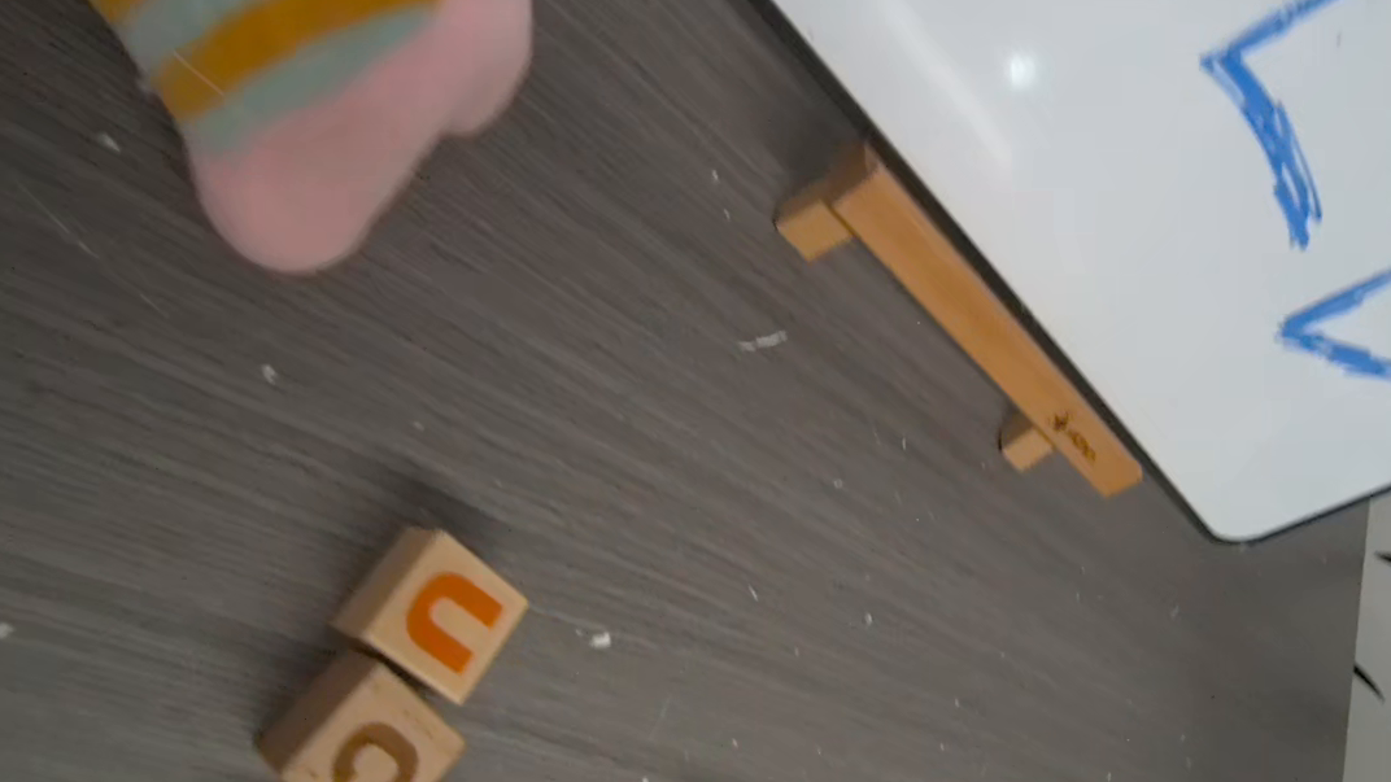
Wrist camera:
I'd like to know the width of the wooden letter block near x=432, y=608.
~3.6 centimetres
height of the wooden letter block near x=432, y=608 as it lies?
~2.9 centimetres
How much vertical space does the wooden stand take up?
~5.5 centimetres
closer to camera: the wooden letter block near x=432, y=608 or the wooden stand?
the wooden letter block
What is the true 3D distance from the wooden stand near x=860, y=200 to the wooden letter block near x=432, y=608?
~17.9 centimetres
